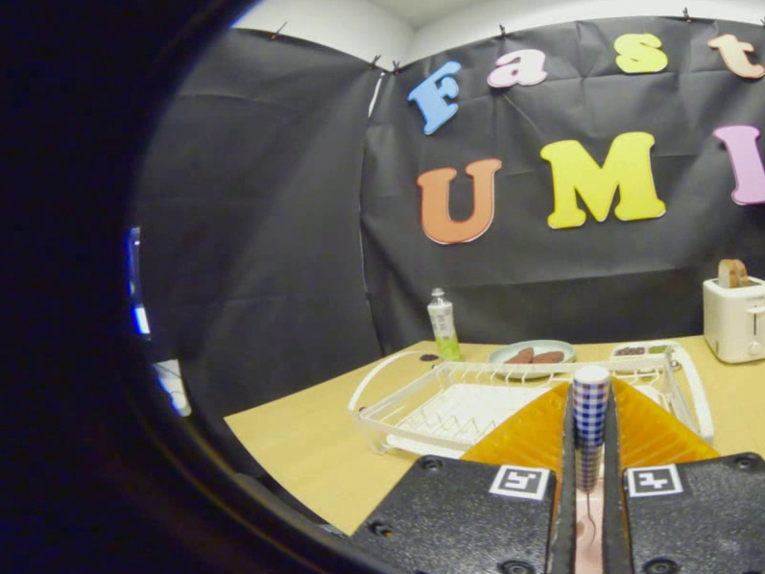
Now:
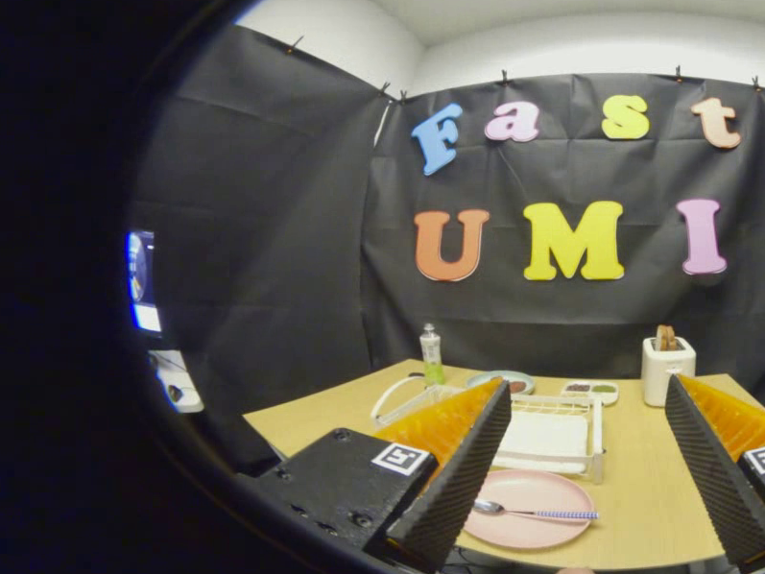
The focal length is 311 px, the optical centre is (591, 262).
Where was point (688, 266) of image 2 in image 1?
[738, 196]
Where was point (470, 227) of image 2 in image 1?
[481, 179]
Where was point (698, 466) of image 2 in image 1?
on the gripper
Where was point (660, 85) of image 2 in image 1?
[670, 25]
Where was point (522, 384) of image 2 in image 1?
[559, 354]
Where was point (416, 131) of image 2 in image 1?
[412, 95]
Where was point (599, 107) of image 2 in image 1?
[610, 45]
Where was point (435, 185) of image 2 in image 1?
[438, 143]
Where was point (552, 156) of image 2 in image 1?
[566, 95]
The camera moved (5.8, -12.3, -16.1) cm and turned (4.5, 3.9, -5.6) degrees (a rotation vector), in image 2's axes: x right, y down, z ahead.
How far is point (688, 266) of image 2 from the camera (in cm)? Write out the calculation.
In image 1: (738, 196)
Lens distortion: too large to triangulate
Depth by eye ≈ 103.1 cm
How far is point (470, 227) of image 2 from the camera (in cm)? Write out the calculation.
In image 1: (481, 179)
Lens distortion: too large to triangulate
Depth by eye ≈ 106.4 cm
